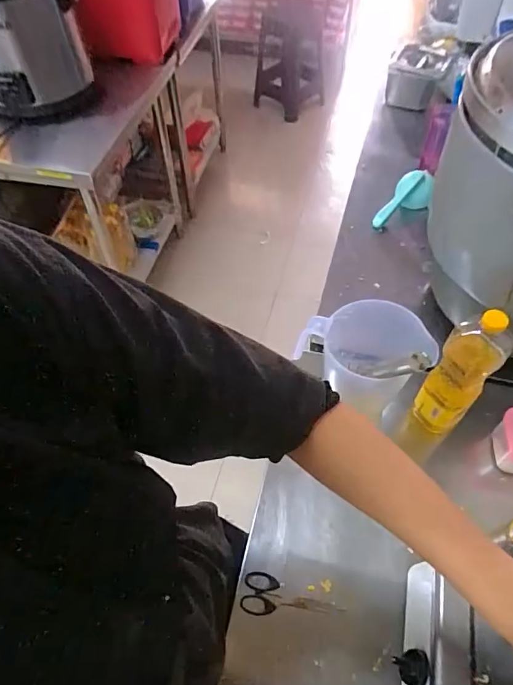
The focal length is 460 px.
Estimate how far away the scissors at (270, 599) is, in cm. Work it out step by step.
Opposite edges: (241, 609), (344, 610)
True span across the line of sight ~ 15.1 cm
Span in the image = sqrt((344 - 241)**2 + (610 - 609)**2) = 103 px
Distance = focal length * true span / span in the image = 460 * 15.1 / 103 = 67.4 cm
